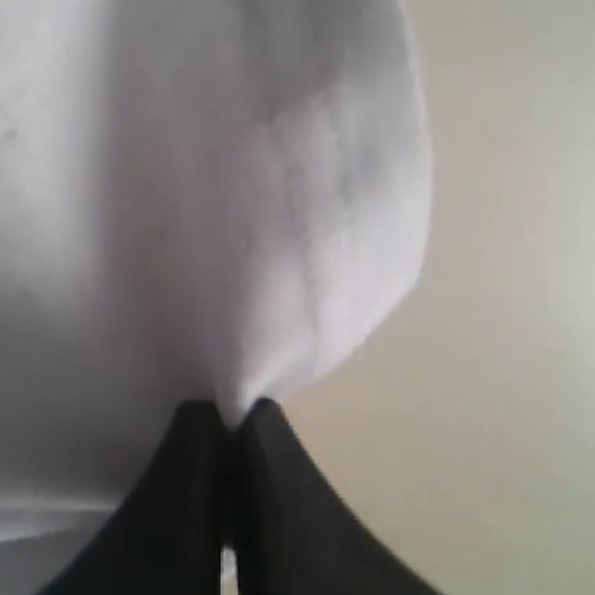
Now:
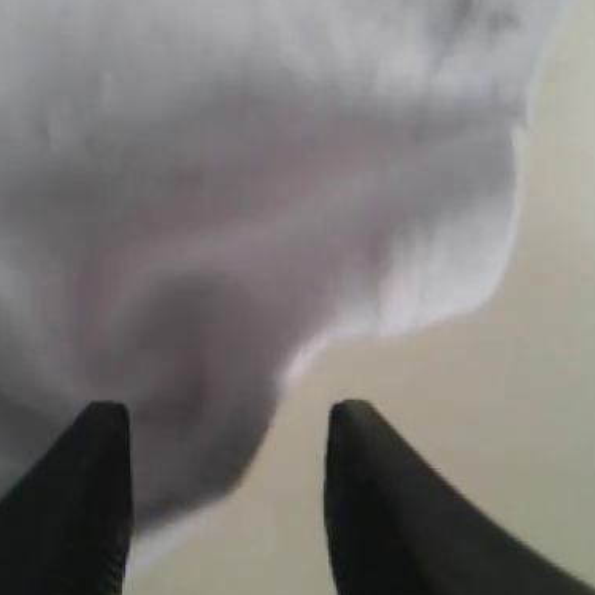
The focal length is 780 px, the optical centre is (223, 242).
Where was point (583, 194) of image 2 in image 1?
[511, 524]
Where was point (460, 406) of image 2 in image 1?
out of view
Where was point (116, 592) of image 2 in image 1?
on the gripper
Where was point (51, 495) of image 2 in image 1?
on the gripper
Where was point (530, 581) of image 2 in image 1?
on the gripper
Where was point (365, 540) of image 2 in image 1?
on the gripper
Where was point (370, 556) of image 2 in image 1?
on the gripper
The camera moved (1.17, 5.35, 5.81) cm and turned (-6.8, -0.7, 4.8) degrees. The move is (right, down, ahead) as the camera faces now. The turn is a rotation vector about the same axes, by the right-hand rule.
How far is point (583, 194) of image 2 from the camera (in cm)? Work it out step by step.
Same point in image 1: (511, 524)
Lens distortion: small
Corrected for the turn = (511, 524) rotated by (6.8, 0.7, -4.8) degrees = (530, 400)
Parallax in y = 400 - 194 = 206 px
Pixels from centre = 400 - 242 = 158 px
Depth = (focal length · move down - pixels from centre · move ahead) / parallax = (780 · 5.35 - 158 · 5.81) / 206 = (4173 - 917.98) / 206 = 3255.02 / 206 = 15.8 cm
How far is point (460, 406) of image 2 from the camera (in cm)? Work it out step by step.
Same point in image 1: out of view, so can't triangulate
Depth ≈ 18.5 cm
